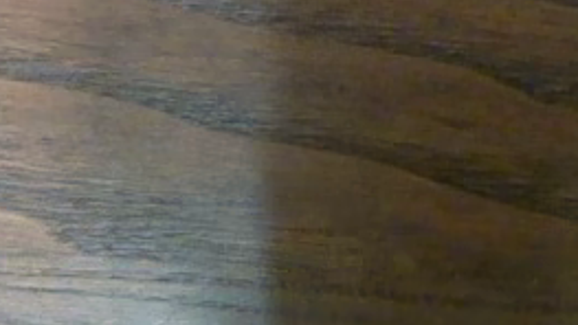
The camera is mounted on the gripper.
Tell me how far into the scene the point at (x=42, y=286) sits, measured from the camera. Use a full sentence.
From the viewpoint of this photo, the point at (x=42, y=286) is 11.0 centimeters away.

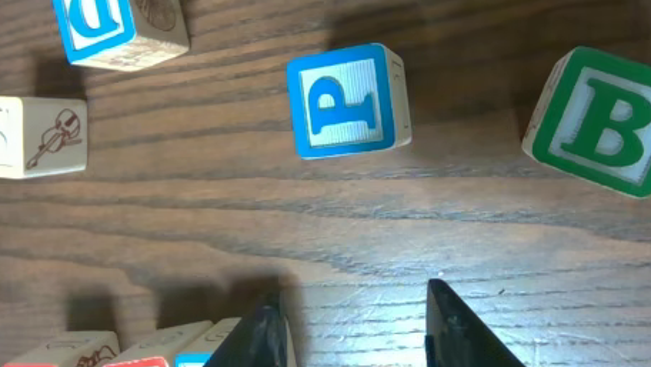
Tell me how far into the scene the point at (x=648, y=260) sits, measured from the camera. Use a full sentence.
From the viewpoint of this photo, the point at (x=648, y=260) is 13.6 centimeters away.

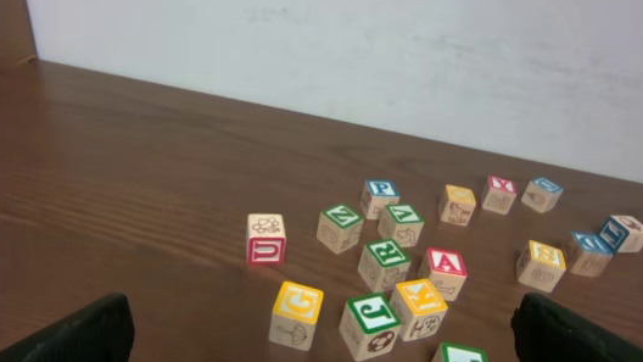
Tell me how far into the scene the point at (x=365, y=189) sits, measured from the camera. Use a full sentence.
From the viewpoint of this photo, the point at (x=365, y=189) is 41.7 centimeters away.

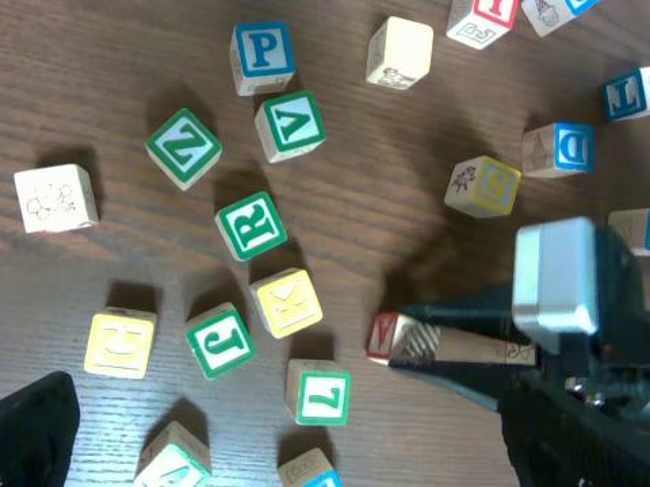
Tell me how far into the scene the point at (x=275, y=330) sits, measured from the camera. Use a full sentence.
From the viewpoint of this photo, the point at (x=275, y=330) is 24.0 centimeters away.

